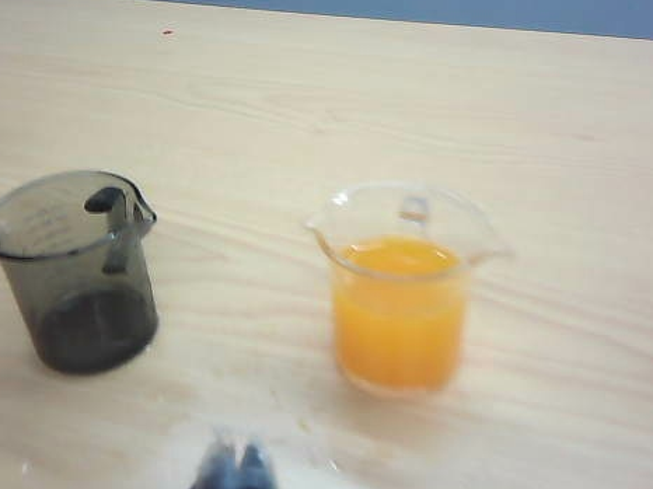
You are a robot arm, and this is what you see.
Is the point at 28,329 further back in the scene than the point at 178,173?

No

what is distance of the point at 206,429 to the camera
In centimetres, please.

Roughly 23 cm.

Next, the distance between the point at 101,177 and the point at 348,428. In centimetres, please.

Around 14 cm.

